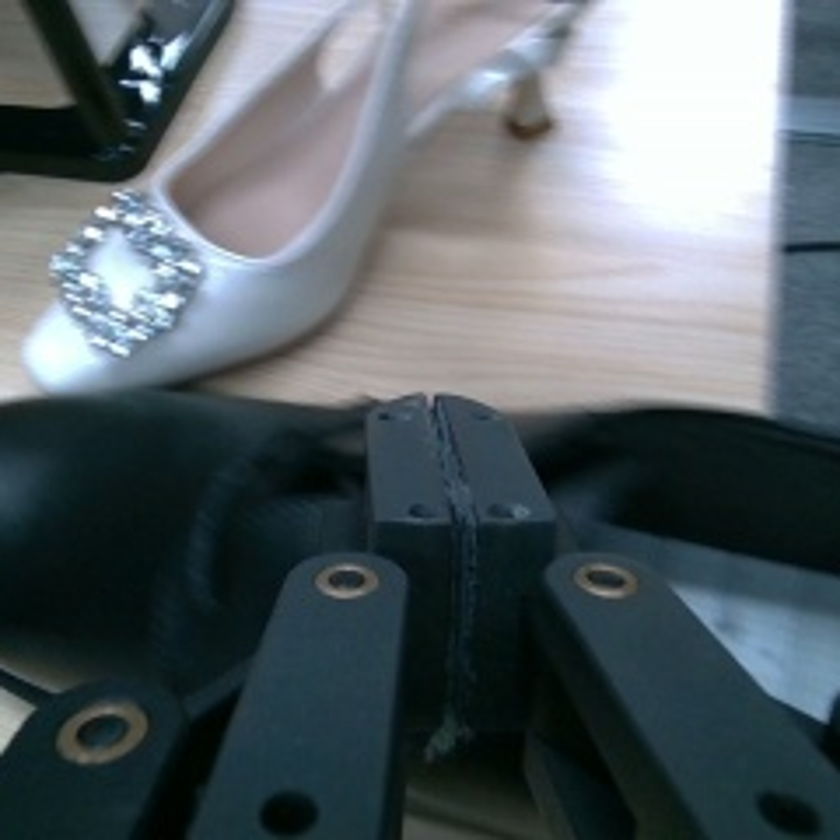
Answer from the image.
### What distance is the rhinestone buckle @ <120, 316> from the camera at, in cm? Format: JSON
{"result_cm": 23}

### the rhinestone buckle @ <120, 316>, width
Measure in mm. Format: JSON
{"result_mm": 40}

